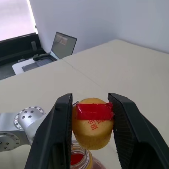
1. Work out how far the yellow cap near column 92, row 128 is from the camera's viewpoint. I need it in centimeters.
8.3 cm.
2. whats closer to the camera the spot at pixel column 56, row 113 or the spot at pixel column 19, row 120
The spot at pixel column 56, row 113.
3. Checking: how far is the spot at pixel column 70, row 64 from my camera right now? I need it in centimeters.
71.6 cm.
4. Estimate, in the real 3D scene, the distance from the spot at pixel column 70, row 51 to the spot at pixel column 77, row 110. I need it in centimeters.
90.0 cm.
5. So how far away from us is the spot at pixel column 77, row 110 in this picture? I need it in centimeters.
8.6 cm.
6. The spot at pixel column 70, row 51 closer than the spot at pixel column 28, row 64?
Yes.
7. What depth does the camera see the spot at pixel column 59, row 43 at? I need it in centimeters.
108.1 cm.
